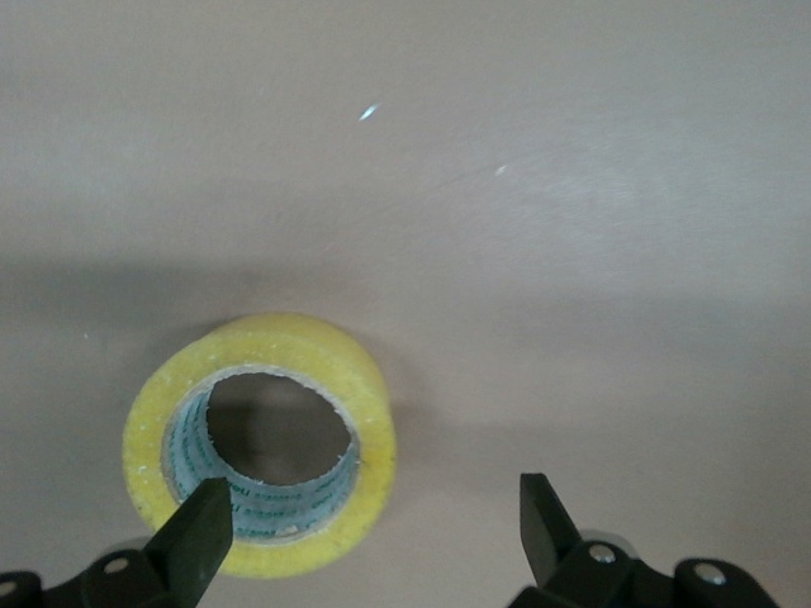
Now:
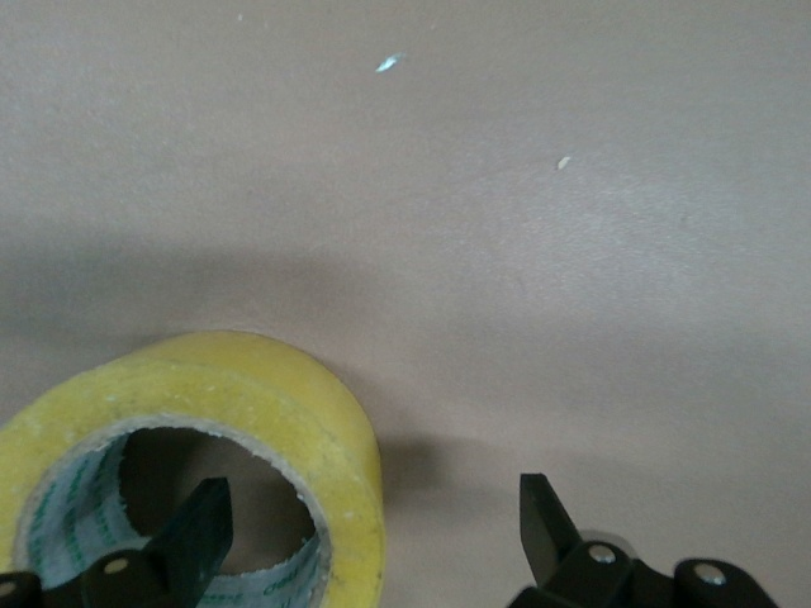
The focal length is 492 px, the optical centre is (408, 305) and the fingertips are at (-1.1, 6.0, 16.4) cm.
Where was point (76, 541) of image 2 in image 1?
[190, 459]
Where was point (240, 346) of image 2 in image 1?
[286, 319]
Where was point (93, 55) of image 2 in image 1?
[161, 128]
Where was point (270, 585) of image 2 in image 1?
[319, 486]
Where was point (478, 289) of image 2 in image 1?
[447, 267]
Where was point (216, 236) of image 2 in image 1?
[258, 246]
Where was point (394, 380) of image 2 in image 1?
[393, 336]
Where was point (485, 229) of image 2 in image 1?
[448, 223]
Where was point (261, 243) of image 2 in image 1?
[290, 248]
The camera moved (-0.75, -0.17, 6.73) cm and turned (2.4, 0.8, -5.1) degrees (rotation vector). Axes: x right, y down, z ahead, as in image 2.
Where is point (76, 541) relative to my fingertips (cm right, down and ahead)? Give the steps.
In image 1: (190, 459)
Lens distortion: small
Corrected for the turn = (190, 459) rotated by (-2.4, -0.8, 5.1) degrees = (165, 462)
Disparity in x = 165 - 76 = 89 px
Pixels from centre = 165 - 408 = -243 px
Depth = (focal length * move right - pixels from centre * move ahead) / disparity = (492 * (-0.75) - (-243) * 6.73) / 89 = (-369 - (-1635.39)) / 89 = 1266.39 / 89 = 14.2 cm
Right of the camera ≈ -9.7 cm
Down from the camera ≈ 6.9 cm
Offset = (right, down, depth) - fingertips = (-9.7, 6.9, 14.2) - (-1.1, 6.0, 16.4) = (-8.6, 0.9, -2.2) cm
If I closed now, would that point be between the fingertips? no
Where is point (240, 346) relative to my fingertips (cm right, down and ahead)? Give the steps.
In image 1: (286, 319)
Lens distortion: small
Corrected for the turn = (286, 319) rotated by (-2.4, -0.8, 5.1) degrees = (277, 328)
Disparity in x = 277 - 240 = 37 px
Pixels from centre = 277 - 408 = -131 px
Depth = (focal length * move right - pixels from centre * move ahead) / disparity = (492 * (-0.75) - (-131) * 6.73) / 37 = (-369 - (-881.63)) / 37 = 512.63 / 37 = 13.9 cm
Right of the camera = (x - centre x) * depth / focal length = (240 - 408) * 13.9 / 492 = -4.7 cm
Down from the camera = (y - centre y) * depth / focal length = (346 - 305) * 13.9 / 492 = 1.2 cm
Offset = (right, down, depth) - fingertips = (-4.7, 1.2, 13.9) - (-1.1, 6.0, 16.4) = (-3.6, -4.8, -2.5) cm
If I closed now, would that point be between the fingertips? no
